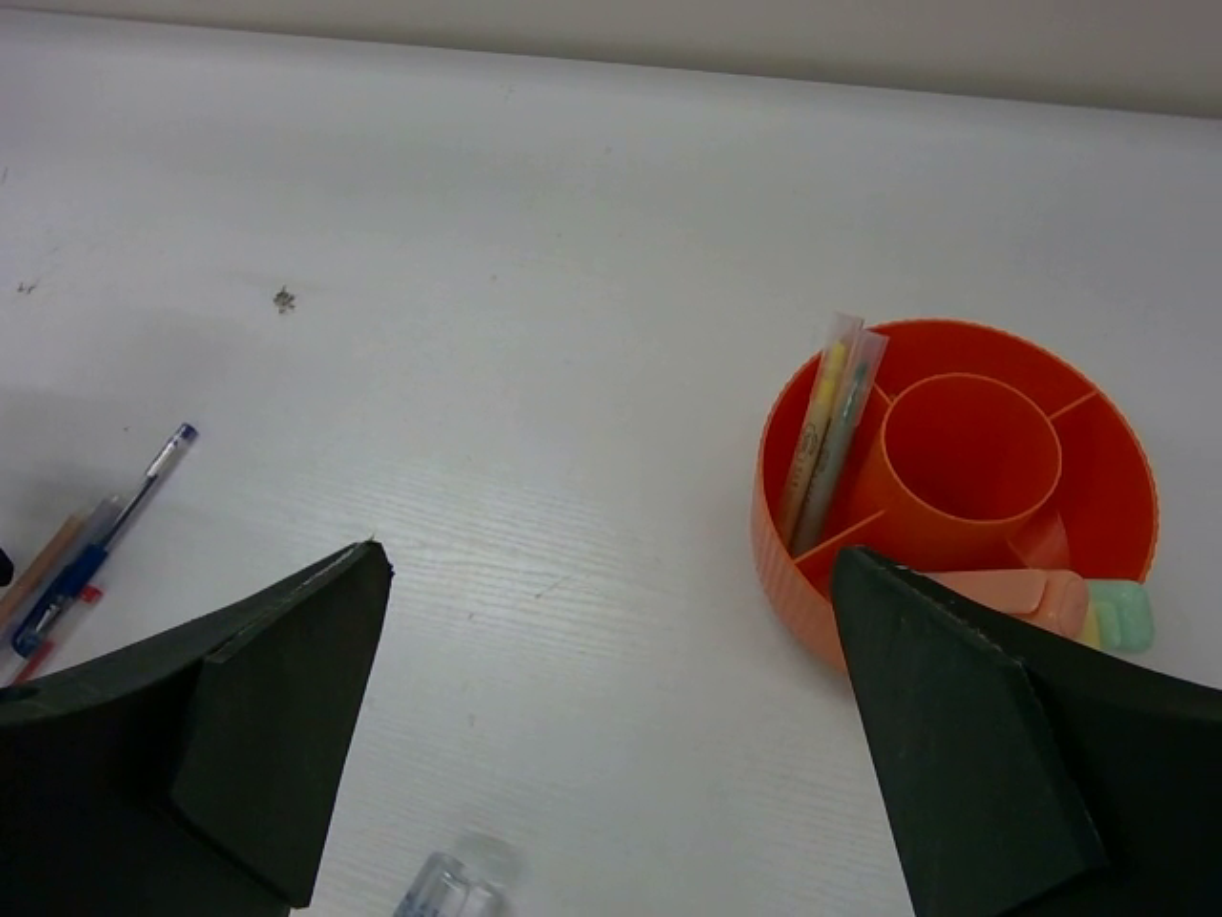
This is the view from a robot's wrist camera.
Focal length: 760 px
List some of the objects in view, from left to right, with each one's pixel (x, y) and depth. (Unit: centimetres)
brown pencil: [52, 553]; 41.6 cm
blue pen: [71, 581]; 40.4 cm
yellow marker: [820, 409]; 31.4 cm
green marker: [869, 348]; 30.6 cm
orange round container: [974, 446]; 30.0 cm

